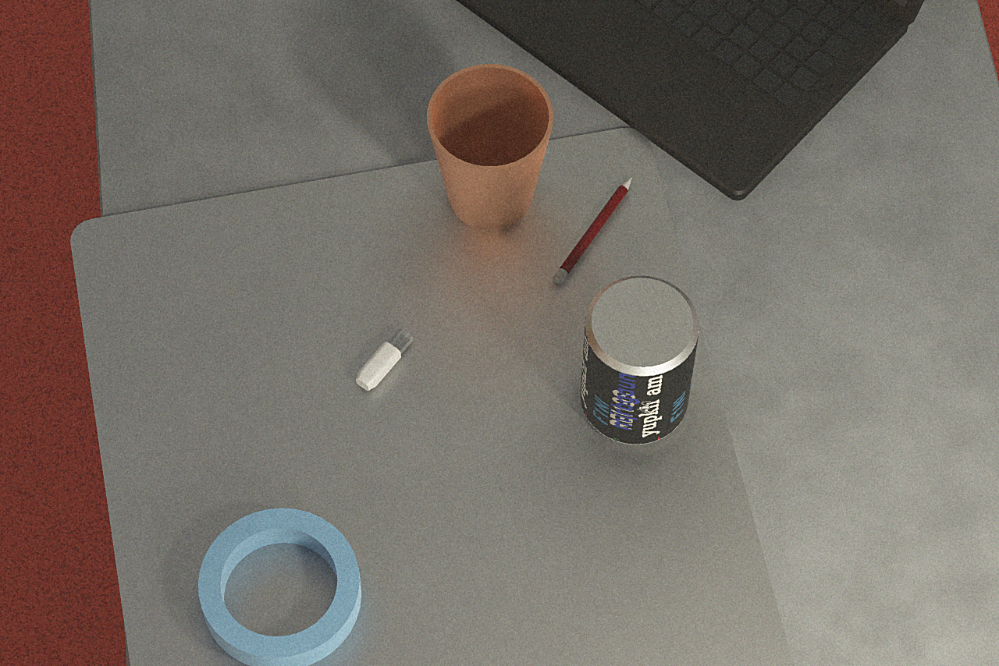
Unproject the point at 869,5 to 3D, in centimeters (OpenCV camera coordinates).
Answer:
(27.5, -24.3, 185.8)

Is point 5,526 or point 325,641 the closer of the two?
point 325,641

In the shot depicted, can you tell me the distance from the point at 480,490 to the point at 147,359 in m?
0.25

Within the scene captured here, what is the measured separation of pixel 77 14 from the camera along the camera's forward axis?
2825 millimetres

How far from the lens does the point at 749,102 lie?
71.61 inches

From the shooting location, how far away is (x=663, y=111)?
1815 mm

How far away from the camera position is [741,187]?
5.854ft

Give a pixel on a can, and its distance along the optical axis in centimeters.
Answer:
[638,359], 160.5 centimeters

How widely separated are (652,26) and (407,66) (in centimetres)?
18.3

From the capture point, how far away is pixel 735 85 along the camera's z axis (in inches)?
71.89

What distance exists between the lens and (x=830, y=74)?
1831 mm

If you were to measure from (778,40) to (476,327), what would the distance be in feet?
1.06

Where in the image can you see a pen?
(591, 232)

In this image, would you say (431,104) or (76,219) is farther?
(76,219)

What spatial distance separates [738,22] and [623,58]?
0.301ft

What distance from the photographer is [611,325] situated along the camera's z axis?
161.7 cm

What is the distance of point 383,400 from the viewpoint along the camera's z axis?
1.71 meters

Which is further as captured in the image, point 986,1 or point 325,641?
point 986,1

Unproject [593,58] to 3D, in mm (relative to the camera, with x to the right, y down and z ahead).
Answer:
(69, -202, 1837)
